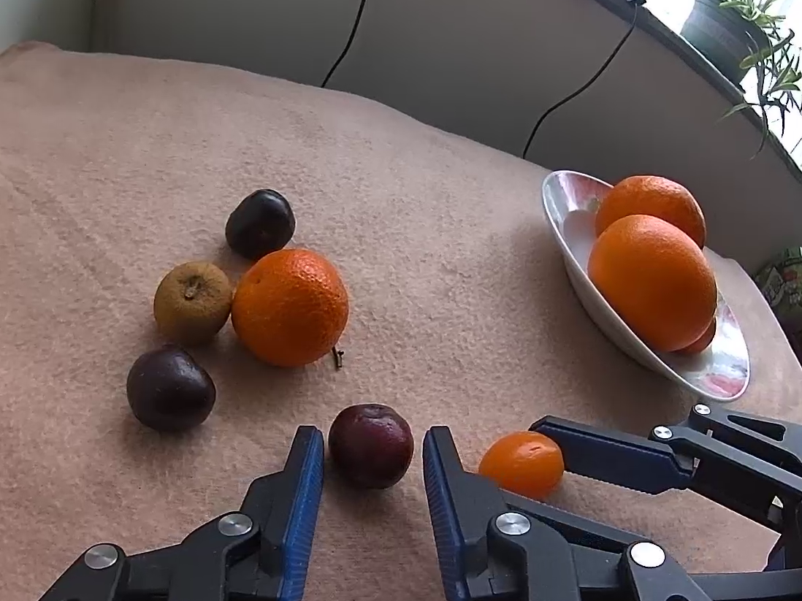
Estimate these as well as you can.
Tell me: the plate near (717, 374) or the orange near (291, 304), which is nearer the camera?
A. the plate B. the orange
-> B. the orange
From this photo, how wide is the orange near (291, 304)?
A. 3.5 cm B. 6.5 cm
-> A. 3.5 cm
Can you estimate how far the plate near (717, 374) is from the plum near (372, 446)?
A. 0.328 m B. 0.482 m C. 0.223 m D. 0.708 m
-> C. 0.223 m
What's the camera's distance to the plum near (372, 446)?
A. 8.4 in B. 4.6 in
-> B. 4.6 in
